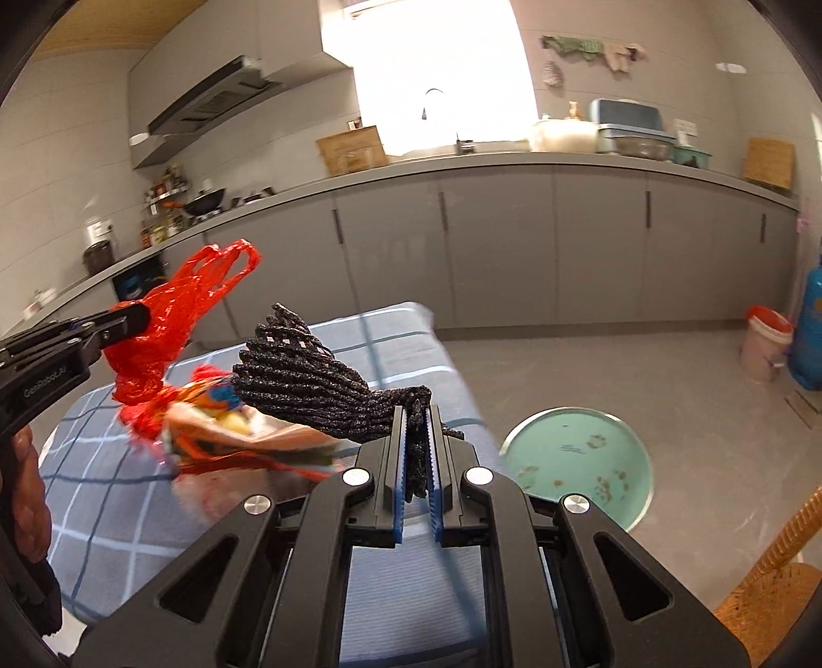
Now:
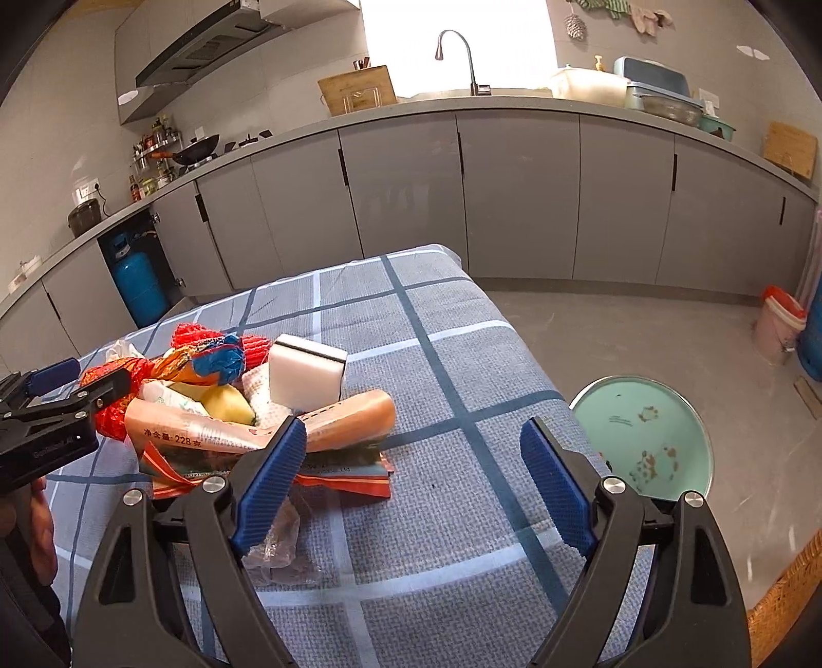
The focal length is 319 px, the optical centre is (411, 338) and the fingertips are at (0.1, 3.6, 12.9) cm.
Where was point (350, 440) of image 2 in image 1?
[306, 444]
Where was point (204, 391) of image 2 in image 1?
[217, 412]
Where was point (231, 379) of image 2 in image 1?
[236, 407]
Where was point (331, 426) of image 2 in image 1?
[292, 433]
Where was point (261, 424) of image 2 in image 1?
[255, 436]
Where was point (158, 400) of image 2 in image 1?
[184, 413]
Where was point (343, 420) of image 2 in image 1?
[299, 429]
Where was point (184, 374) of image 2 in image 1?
[203, 399]
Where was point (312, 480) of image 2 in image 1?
[283, 467]
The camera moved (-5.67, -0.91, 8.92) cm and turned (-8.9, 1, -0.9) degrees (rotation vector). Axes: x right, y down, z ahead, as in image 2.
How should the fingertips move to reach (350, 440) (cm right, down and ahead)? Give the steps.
Match in image 1: (306, 444)
Lens distortion: too large to triangulate
Depth ~ 17.0 cm
Right of the camera ~ -3.4 cm
Down from the camera ~ 5.7 cm
Offset = (right, down, depth) - fingertips = (-3.4, 5.7, 17.0) - (0.1, 3.6, 12.9) = (-3.5, 2.1, 4.1) cm
Would closing now pinch that exact spot? no
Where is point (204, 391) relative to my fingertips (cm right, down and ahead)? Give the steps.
Match in image 1: (217, 412)
Lens distortion: too large to triangulate
Depth ~ 22.2 cm
Right of the camera ~ -17.3 cm
Down from the camera ~ 4.4 cm
Offset = (right, down, depth) - fingertips = (-17.3, 4.4, 22.2) - (0.1, 3.6, 12.9) = (-17.4, 0.8, 9.3) cm
Would closing now pinch that exact spot? no
